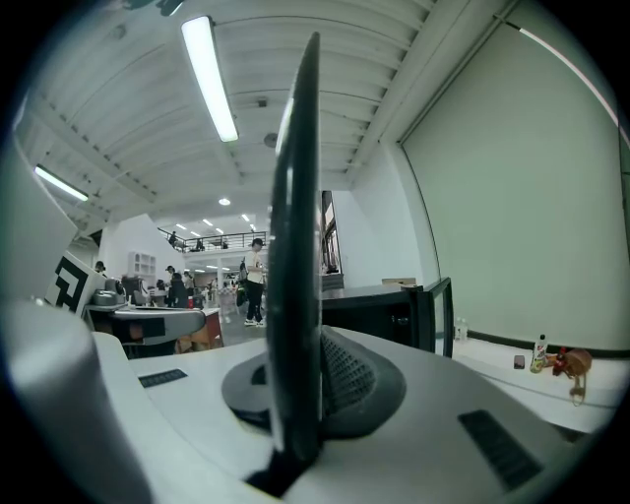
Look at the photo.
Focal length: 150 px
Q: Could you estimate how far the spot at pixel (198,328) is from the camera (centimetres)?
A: 13.0 cm
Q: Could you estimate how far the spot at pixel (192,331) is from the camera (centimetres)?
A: 12.5 cm
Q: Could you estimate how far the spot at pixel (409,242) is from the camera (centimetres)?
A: 143.7 cm
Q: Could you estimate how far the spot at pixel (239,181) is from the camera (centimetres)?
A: 242.4 cm
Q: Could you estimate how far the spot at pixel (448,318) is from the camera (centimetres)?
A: 53.8 cm
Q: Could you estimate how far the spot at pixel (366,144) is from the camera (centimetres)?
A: 185.5 cm
